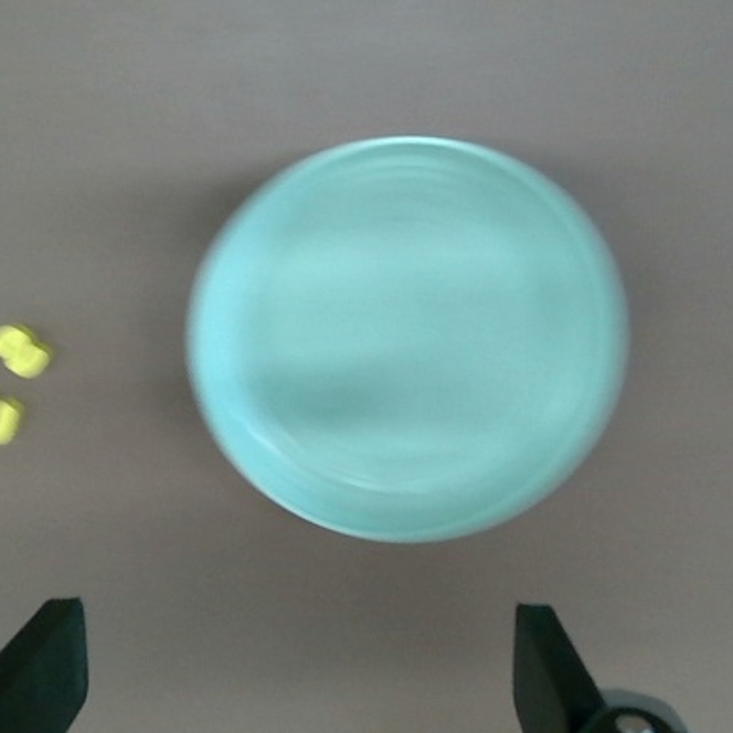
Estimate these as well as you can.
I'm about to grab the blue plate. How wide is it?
approximately 20.2 cm
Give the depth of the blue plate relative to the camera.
approximately 35.9 cm
